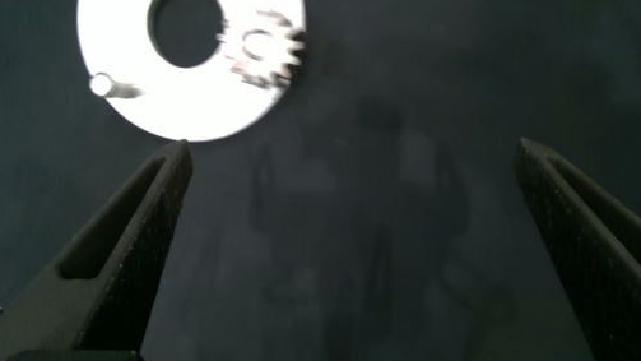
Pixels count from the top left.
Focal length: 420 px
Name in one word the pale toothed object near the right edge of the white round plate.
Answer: Gear
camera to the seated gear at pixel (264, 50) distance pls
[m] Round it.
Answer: about 0.21 m
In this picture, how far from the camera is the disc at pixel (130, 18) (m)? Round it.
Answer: about 0.24 m
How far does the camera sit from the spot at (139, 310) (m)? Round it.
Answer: about 0.09 m
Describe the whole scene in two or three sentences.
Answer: A bright white ring-shaped plate lies at the upper left of a dark, slightly reflective surface, cut off by the top of the photo. It carries a pale gear on its right side and a short pin standing on its left. Two dark gripper jaws reach in from the lower left and right, and the surface between them is empty apart from dim reflections.
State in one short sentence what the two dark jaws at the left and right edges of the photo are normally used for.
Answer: They are used to grip and hold objects.
